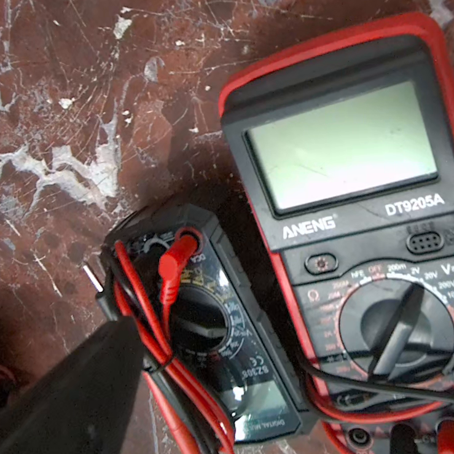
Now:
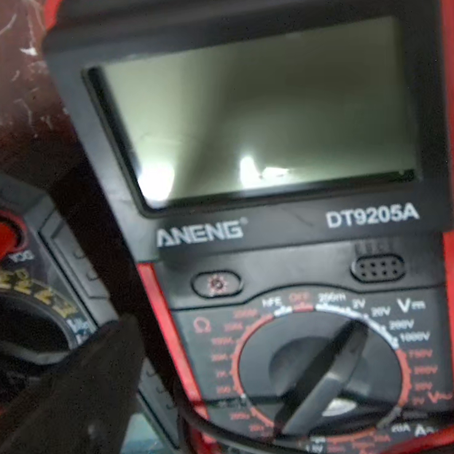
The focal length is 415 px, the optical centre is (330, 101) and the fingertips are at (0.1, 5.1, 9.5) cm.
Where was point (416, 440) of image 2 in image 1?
out of view
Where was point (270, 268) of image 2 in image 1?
[354, 249]
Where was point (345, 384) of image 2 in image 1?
[413, 333]
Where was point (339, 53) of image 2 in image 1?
[382, 106]
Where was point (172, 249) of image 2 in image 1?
[292, 240]
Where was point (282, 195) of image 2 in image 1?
[357, 196]
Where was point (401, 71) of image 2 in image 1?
[420, 112]
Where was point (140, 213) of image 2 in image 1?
[272, 217]
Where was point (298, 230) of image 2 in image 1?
[369, 219]
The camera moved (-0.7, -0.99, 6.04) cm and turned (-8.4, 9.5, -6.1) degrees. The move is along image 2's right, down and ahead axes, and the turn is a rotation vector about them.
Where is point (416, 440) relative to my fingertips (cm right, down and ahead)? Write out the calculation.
Same point in image 1: out of view, so can't triangulate
Depth ≈ 11.4 cm
Right of the camera ≈ 2.4 cm
Down from the camera ≈ 8.7 cm
From the fingertips = (right, down, depth) − fingertips = (2.4, 8.7, 11.4) − (0.1, 5.1, 9.5) = (2.3, 3.6, 1.9) cm
If I closed now, would that point be between the fingertips? no
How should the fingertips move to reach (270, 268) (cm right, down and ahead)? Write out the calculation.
Same point in image 1: (354, 249)
Lens distortion: small
Without the rotation = (354, 249) rotated by (8.4, -9.5, 6.1) degrees = (273, 182)
Disparity in y = 182 − 268 = -86 px
Pixels from centre = 182 − 101 = 81 px
Depth = (focal length × move down − pixels from centre × move ahead) / disparity = (415 × (-0.99) − 81 × 6.04) / (-86) = (-410.85 − 489.24) / (-86) = -900.09 / (-86) = 10.5 cm
Right of the camera ≈ -1.5 cm
Down from the camera ≈ 3.9 cm
From the fingertips = (right, down, depth) − fingertips = (-1.5, 3.9, 10.5) − (0.1, 5.1, 9.5) = (-1.6, -1.2, 1.0) cm
If I closed now, would that point be between the fingertips? maybe
